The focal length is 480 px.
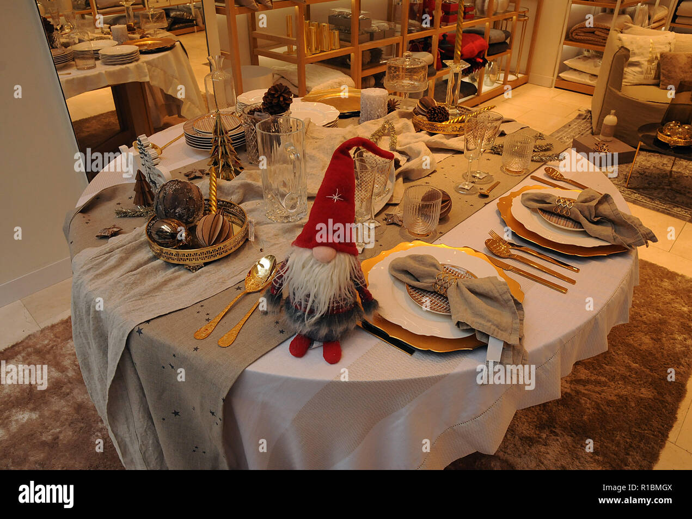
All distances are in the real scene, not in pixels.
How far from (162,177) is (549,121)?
3853 millimetres

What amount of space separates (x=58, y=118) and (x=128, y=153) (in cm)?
101

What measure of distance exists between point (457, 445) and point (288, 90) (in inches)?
43.6

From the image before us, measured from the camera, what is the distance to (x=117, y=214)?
1.26 metres

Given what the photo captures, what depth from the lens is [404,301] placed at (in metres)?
0.96

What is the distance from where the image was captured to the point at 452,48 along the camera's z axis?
4111 millimetres

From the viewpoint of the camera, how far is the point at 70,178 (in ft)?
7.57

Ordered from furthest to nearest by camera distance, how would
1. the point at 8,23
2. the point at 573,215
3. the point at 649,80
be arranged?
the point at 649,80
the point at 8,23
the point at 573,215

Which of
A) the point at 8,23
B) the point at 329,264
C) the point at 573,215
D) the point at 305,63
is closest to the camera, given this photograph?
the point at 329,264

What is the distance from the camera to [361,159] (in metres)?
1.09

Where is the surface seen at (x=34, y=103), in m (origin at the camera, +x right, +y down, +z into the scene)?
(-1.35, -0.68, 2.09)

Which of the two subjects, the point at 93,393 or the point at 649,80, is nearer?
the point at 93,393

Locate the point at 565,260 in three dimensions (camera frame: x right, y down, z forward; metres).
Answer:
(0.51, 0.00, 1.12)

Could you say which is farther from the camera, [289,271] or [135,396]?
[135,396]

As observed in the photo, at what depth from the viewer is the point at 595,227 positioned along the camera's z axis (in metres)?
1.13

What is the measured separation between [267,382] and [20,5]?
2012mm

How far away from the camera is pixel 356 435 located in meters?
0.89

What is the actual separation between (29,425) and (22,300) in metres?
0.84

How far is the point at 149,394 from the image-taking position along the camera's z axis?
0.98 metres

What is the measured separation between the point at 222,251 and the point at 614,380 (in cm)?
155

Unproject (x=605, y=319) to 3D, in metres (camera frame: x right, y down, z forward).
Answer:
(0.54, 0.13, 1.01)

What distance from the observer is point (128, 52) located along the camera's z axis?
7.33 feet

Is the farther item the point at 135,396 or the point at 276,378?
the point at 135,396
